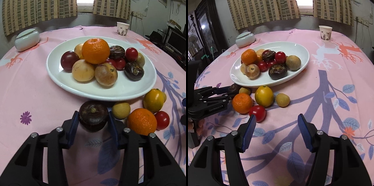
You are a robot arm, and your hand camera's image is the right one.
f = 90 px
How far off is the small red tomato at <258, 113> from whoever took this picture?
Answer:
About 15.1 cm.
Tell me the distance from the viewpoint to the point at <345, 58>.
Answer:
The point at <345, 58> sits about 23.8 cm away.
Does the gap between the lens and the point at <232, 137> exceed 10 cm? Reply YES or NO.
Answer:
NO
